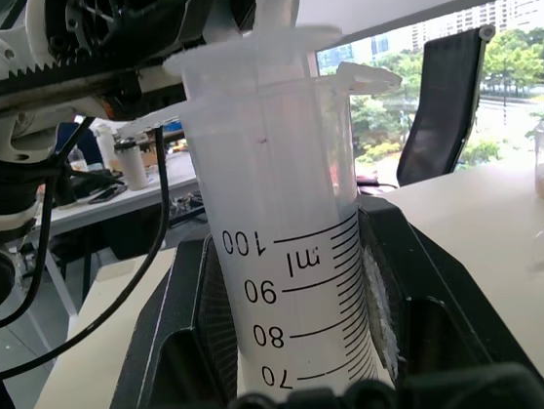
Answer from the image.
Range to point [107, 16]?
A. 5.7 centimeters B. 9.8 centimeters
B. 9.8 centimeters
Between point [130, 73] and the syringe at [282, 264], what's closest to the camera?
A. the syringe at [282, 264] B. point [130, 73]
A. the syringe at [282, 264]
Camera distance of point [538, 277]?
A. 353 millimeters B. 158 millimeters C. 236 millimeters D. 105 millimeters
A. 353 millimeters
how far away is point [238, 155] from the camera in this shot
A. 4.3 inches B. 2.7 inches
B. 2.7 inches
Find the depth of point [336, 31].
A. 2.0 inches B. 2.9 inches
B. 2.9 inches
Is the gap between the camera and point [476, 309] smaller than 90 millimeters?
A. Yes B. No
A. Yes
